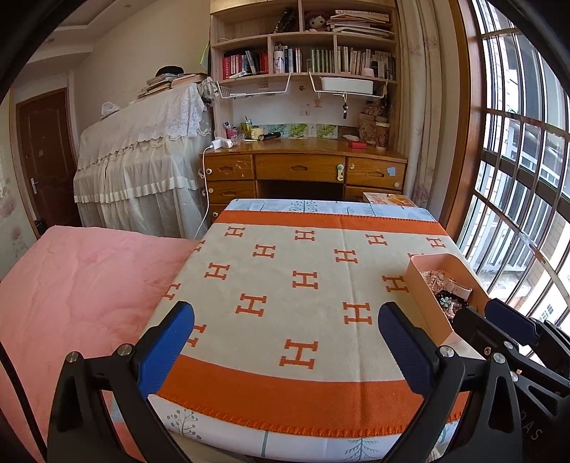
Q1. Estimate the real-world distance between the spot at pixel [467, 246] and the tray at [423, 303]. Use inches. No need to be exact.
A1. The distance of the spot at pixel [467, 246] from the tray at [423, 303] is about 36 in.

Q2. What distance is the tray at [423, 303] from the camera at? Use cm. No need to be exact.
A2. From where the picture was taken, the tray at [423, 303] is about 31 cm away.

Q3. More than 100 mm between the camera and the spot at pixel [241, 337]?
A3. yes

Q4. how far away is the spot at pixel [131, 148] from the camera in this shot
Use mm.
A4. The spot at pixel [131, 148] has a depth from the camera of 1181 mm.

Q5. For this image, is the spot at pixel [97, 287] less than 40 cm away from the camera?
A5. no

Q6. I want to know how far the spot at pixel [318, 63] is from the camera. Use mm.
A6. The spot at pixel [318, 63] is at a depth of 1036 mm.

